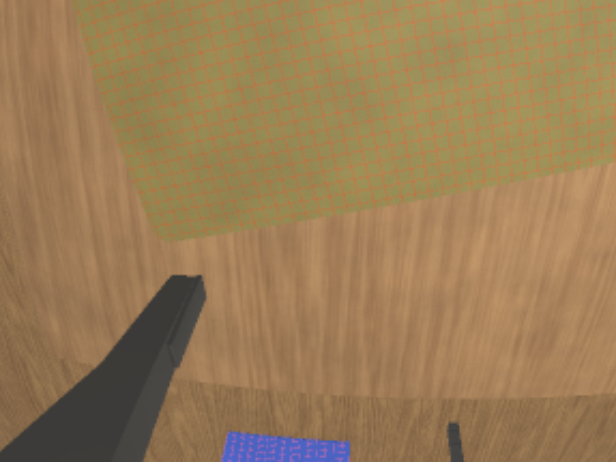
Prompt: For pixel (9, 286) and pixel (559, 82), whose distance to the camera is larger?
Response: Ranking pixel (9, 286) and pixel (559, 82) by depth, the farther comes out as pixel (9, 286).

Prompt: Please determine whether pixel (204, 130) is closer to the camera than pixel (95, 261).
Response: Yes.

Prompt: Guess how far pixel (7, 26) is from the lens.
Response: The estimated depth of pixel (7, 26) from the camera is 35.5 centimetres.

Prompt: Please determine whether pixel (84, 280) is closer to the camera than pixel (458, 172).
Response: No.

Prompt: Distance, pixel (458, 172) to pixel (84, 280)?
Response: Between pixel (458, 172) and pixel (84, 280), the distance is 32.3 centimetres.

Prompt: From pixel (559, 82), how far is pixel (7, 26)?
Response: A string stretched from pixel (559, 82) to pixel (7, 26) would measure 39.3 centimetres.

